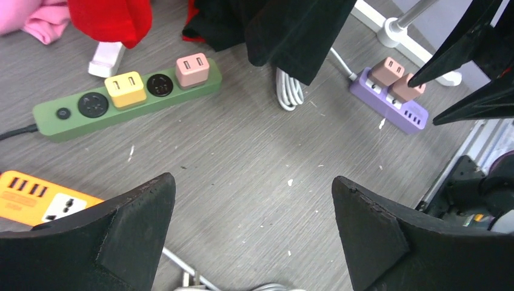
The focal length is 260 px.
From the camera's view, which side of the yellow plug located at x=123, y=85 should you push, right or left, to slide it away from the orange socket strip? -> left
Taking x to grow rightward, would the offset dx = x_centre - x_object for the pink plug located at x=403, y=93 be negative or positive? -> negative
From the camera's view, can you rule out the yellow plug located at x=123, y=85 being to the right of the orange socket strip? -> no
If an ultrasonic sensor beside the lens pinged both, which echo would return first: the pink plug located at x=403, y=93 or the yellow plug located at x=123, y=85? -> the yellow plug
